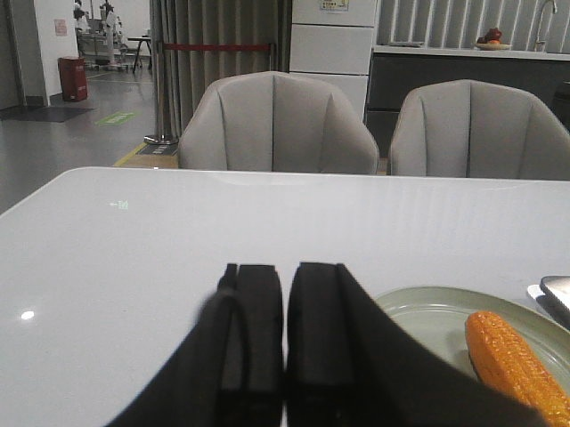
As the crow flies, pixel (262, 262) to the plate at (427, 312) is 19.8cm.
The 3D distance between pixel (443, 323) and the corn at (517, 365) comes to 10.2cm.
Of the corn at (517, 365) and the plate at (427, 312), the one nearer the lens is the corn.
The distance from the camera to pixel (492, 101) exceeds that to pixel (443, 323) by 75.5cm.
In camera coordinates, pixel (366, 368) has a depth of 7.4cm.
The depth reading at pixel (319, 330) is 8.8cm.
